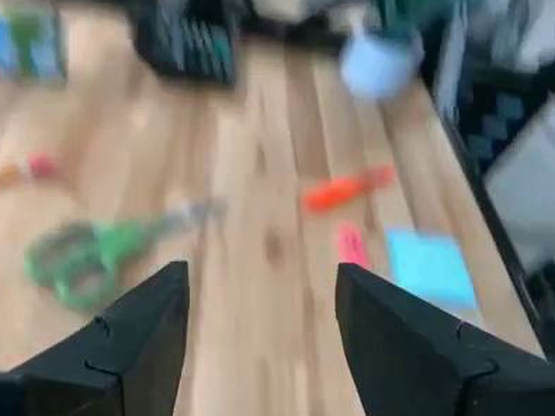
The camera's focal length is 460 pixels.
(1) Need depth of point (430, 198) from the camera. Answer in a sentence.
Solution: The camera sees point (430, 198) at a depth of 55.1 centimeters.
(2) Guess how far point (215, 183) is from the lens. Answer in a sentence.
Solution: Point (215, 183) is at a depth of 47.7 centimeters.
(3) Can you tell how far the green-handled scissors at (103, 248) is from the camera? Answer in a sentence.
Solution: In camera coordinates, the green-handled scissors at (103, 248) has a depth of 37.7 centimeters.
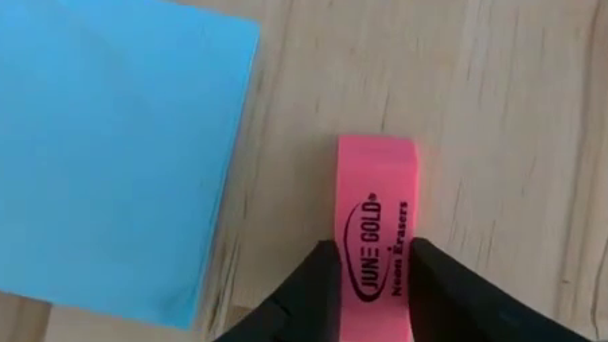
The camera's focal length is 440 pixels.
(4) Need depth of the pink eraser at (377, 177) from the camera. Answer in a sentence.
Solution: The camera sees the pink eraser at (377, 177) at a depth of 8.6 centimeters.
(5) Guess how far point (412, 198) is from the lens. Answer in a sentence.
Solution: Point (412, 198) is at a depth of 8.6 centimeters.
(6) Can you tell how far point (164, 158) is from the camera? Answer in a sentence.
Solution: In camera coordinates, point (164, 158) has a depth of 9.0 centimeters.
